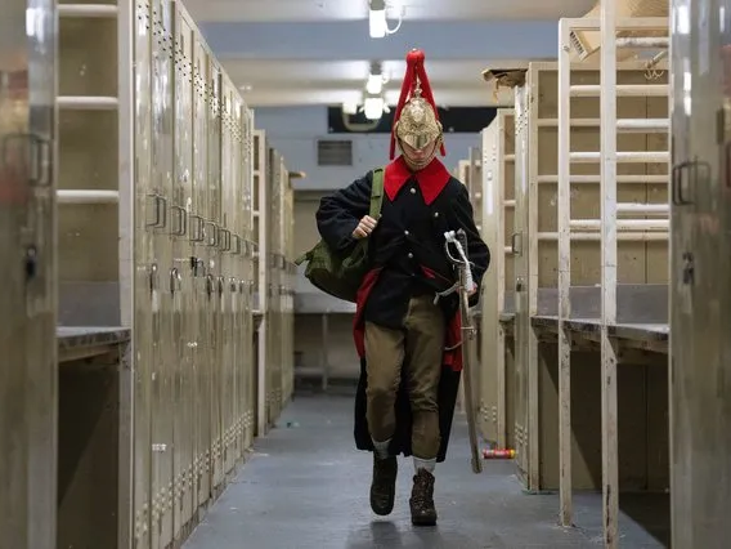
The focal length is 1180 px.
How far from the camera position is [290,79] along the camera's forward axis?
11.7 m

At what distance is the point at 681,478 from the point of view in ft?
8.95

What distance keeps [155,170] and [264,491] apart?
2.57 metres

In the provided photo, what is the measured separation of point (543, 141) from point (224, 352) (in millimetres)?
1951

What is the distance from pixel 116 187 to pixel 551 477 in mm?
3136

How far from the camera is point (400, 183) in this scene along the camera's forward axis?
16.9 ft

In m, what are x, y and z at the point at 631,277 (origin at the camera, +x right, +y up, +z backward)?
(1.27, -0.02, -5.64)

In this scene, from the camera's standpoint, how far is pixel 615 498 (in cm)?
423

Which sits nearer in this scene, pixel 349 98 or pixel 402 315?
pixel 402 315

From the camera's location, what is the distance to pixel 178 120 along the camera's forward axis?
4.55 metres

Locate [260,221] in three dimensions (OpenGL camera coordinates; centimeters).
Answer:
(-77, 39, -865)

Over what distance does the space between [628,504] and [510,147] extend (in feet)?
7.83

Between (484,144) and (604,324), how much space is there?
3.79 meters

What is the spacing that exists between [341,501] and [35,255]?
372cm

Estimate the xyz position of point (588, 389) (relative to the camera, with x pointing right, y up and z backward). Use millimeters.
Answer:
(1120, -578, -5923)

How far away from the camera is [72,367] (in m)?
3.60

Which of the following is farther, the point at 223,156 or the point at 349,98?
the point at 349,98

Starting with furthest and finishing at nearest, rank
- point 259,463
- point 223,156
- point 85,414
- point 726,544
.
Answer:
point 259,463 → point 223,156 → point 85,414 → point 726,544

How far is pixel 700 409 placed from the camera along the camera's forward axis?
2.54 m

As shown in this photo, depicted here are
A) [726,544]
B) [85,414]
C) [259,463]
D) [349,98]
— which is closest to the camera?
[726,544]

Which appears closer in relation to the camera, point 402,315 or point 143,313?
point 143,313

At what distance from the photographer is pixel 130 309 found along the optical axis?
3649 millimetres

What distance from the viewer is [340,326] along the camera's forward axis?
48.1 feet
